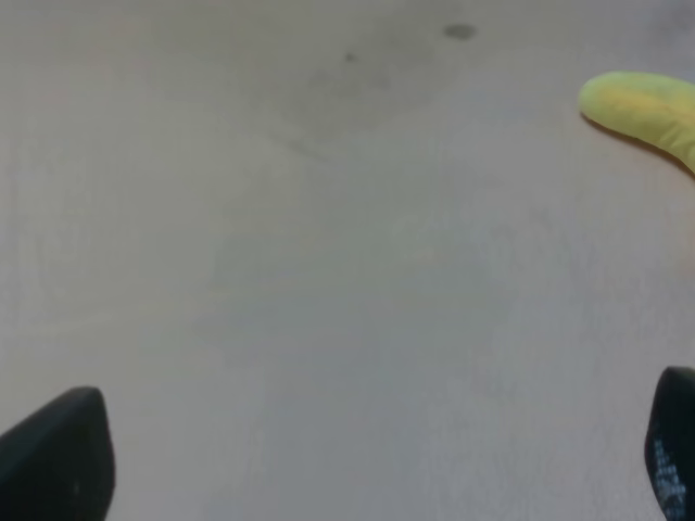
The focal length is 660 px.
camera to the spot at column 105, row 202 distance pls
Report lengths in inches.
Estimated at 17.0 in.
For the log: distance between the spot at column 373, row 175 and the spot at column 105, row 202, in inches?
It's about 6.9 in.
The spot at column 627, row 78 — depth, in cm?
About 46.1 cm from the camera.
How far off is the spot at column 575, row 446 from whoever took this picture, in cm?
Roughly 34.8 cm from the viewpoint.
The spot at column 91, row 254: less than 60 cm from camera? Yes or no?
Yes.
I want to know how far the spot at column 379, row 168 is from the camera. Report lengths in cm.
Around 45.3 cm.
